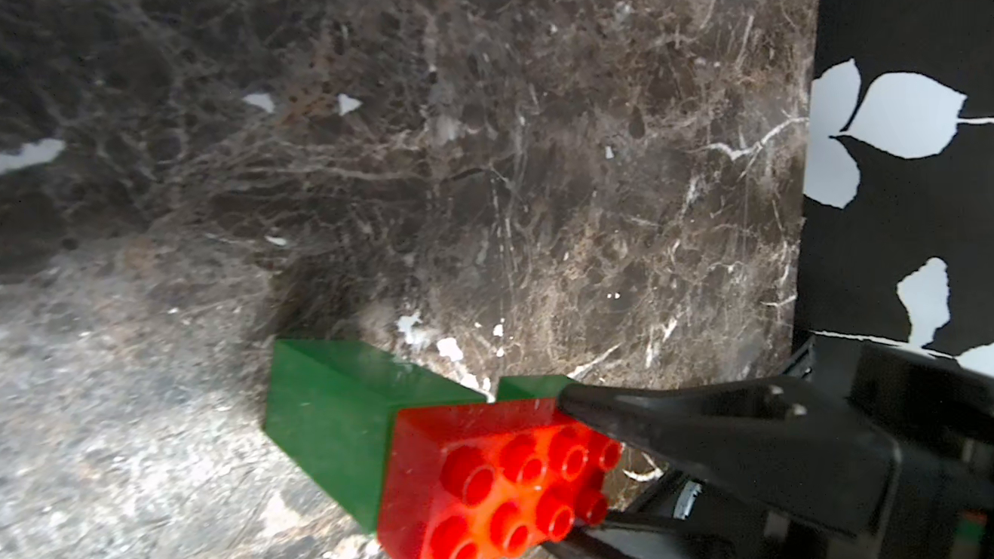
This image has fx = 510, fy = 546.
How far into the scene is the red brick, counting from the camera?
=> 4.2 in
